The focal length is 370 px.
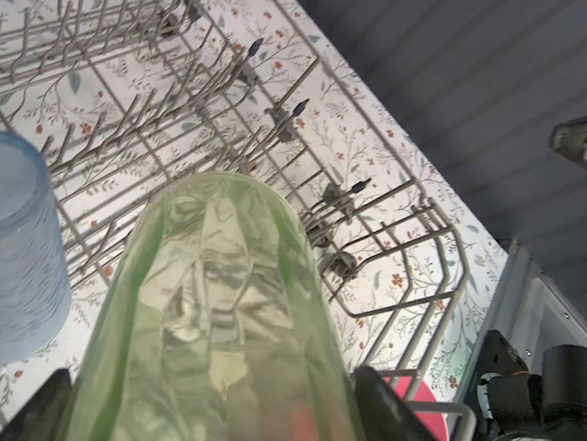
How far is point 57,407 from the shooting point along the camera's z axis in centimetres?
7.8

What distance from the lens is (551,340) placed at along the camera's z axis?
0.714 meters

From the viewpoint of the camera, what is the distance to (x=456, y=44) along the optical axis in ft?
2.141

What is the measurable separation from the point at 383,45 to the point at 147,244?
0.714 m

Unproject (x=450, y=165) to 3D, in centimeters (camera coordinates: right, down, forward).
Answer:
(28.2, -10.2, 76.7)

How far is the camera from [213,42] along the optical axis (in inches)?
20.97

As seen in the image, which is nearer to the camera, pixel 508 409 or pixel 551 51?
pixel 508 409

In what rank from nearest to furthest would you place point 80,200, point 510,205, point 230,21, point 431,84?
point 80,200 < point 230,21 < point 431,84 < point 510,205

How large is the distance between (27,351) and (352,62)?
0.712 m

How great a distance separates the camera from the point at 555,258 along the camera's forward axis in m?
0.762

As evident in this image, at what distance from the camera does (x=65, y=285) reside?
238 mm

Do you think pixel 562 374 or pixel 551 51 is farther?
pixel 551 51

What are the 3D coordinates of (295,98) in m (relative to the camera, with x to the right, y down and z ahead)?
(0.000, -0.183, 0.589)

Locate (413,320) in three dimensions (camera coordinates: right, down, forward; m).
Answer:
(0.150, 0.121, 0.556)

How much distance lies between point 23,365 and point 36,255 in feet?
0.515

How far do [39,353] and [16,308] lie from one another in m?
0.119

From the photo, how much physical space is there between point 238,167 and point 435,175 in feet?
1.313

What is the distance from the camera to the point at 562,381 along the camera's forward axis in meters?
0.475

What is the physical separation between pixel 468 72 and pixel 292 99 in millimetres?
299

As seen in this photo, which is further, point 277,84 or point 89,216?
point 277,84

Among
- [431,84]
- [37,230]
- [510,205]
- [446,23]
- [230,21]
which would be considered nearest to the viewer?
[37,230]

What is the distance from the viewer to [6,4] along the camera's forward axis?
355 mm

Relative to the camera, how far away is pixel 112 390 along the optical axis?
6.8 cm
